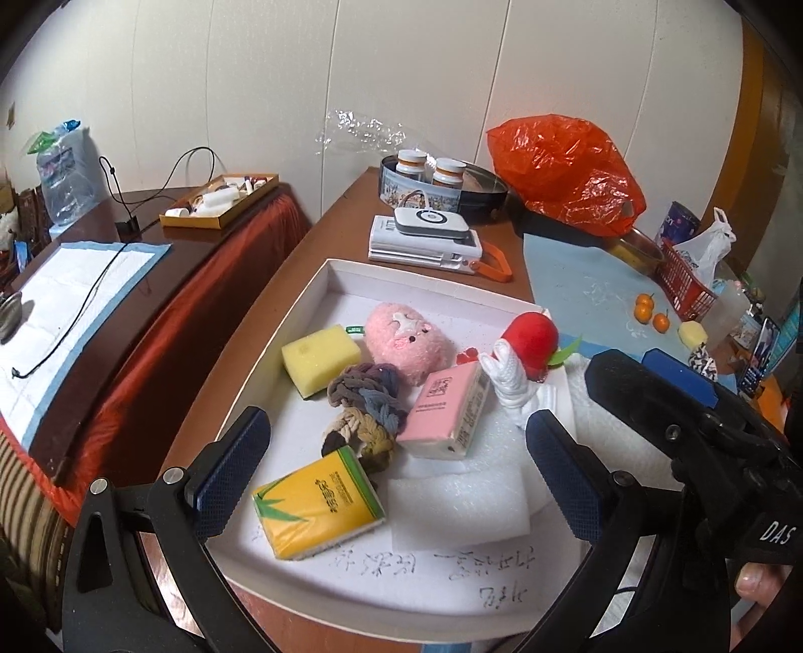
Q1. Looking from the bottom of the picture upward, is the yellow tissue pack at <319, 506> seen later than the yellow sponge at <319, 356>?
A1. no

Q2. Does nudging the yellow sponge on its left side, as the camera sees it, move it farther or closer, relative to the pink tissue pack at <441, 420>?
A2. closer

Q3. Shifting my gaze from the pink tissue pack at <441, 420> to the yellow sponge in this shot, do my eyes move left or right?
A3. left

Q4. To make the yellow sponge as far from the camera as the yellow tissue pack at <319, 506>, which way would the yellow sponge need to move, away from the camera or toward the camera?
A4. toward the camera

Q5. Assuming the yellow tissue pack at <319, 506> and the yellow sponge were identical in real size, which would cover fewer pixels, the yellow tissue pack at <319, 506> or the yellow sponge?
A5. the yellow sponge

